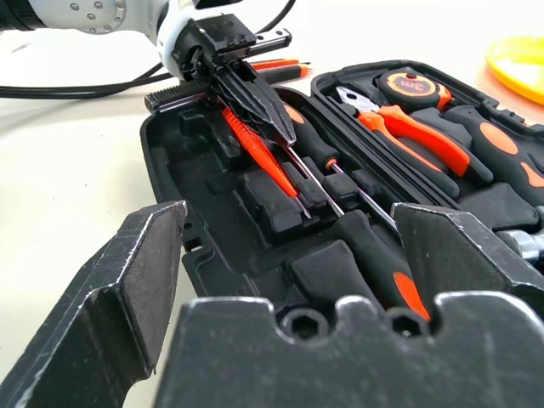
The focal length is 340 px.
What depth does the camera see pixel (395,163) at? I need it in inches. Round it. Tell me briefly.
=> Maybe 9 inches.
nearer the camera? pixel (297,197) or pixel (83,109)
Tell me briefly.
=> Pixel (297,197) sits closer.
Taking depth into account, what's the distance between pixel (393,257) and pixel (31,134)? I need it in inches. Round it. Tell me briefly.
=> ~12 inches
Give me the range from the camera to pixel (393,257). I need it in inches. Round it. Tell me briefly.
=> Close to 7 inches.
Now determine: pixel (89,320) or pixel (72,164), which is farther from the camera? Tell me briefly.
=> Farther: pixel (72,164)
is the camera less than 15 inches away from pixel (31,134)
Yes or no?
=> Yes.
